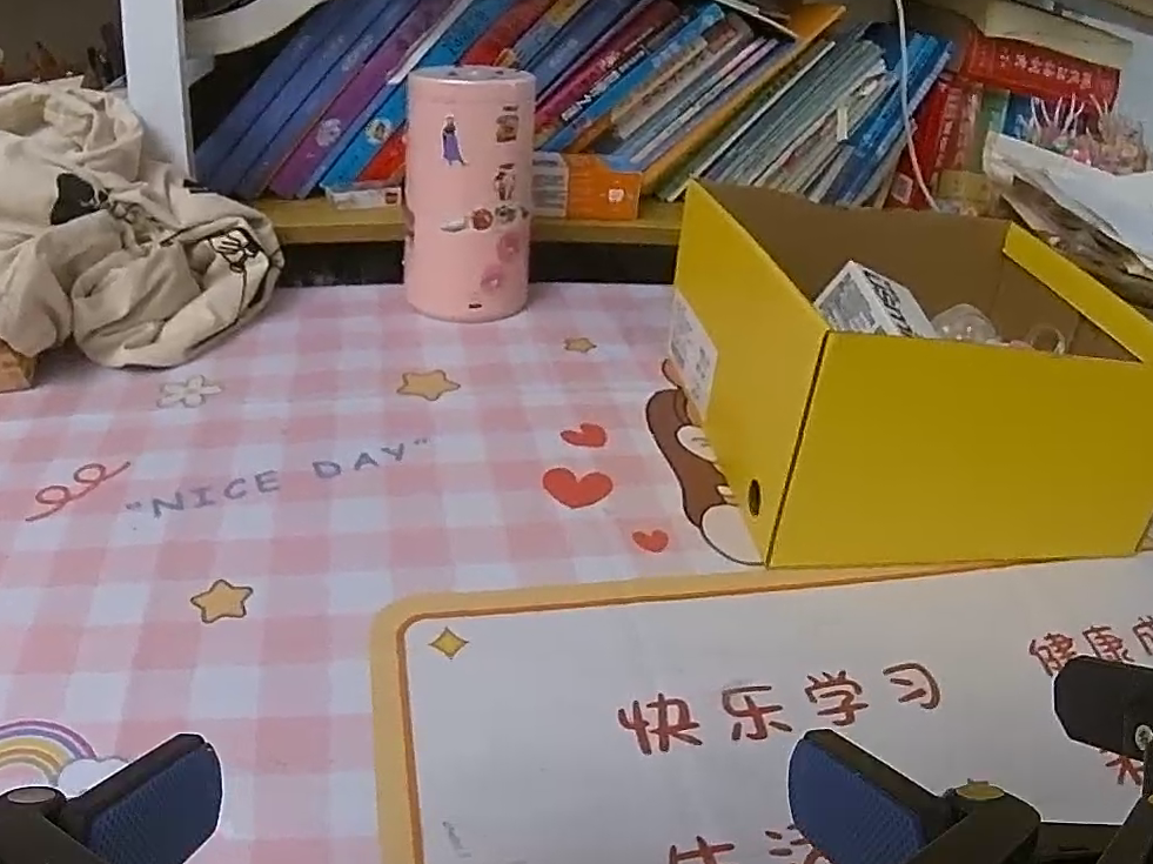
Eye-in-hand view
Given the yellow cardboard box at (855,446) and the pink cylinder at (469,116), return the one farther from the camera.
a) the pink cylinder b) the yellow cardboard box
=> a) the pink cylinder
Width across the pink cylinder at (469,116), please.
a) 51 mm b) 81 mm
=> b) 81 mm
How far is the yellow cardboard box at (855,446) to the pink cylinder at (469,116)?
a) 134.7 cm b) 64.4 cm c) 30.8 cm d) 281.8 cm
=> c) 30.8 cm
